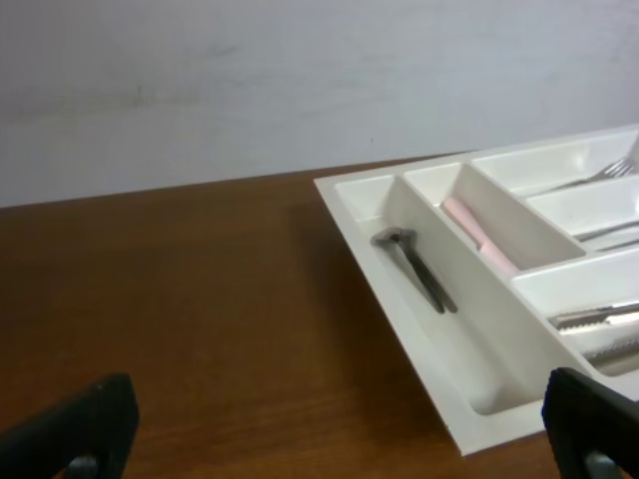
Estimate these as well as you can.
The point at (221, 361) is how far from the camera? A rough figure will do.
It's roughly 13 in from the lens.
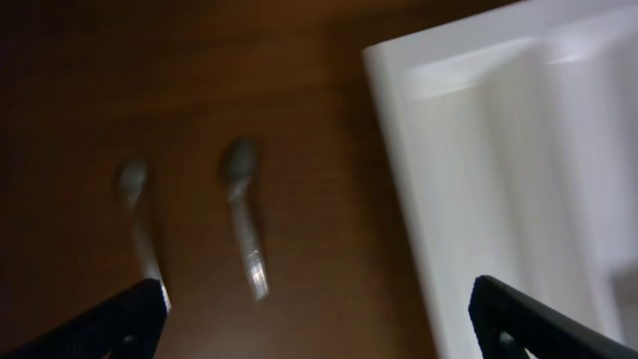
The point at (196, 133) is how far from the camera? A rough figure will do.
It's roughly 11 in from the lens.
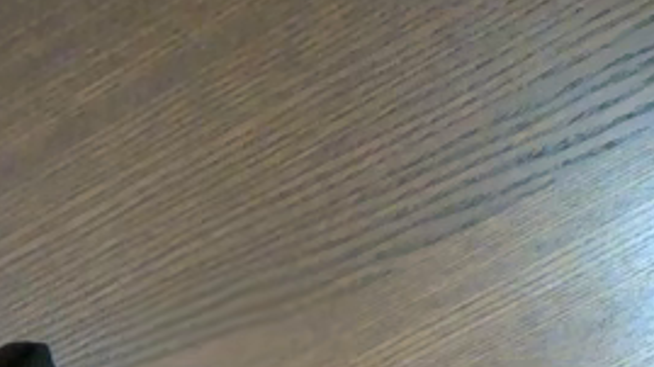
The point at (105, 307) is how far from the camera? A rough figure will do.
It's roughly 10 in from the lens.
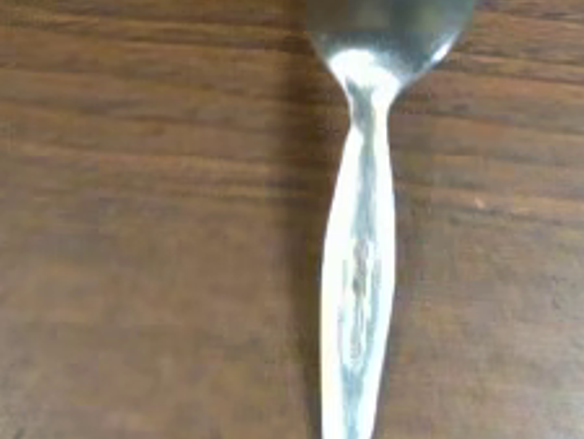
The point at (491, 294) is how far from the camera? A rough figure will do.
It's roughly 6 in from the lens.
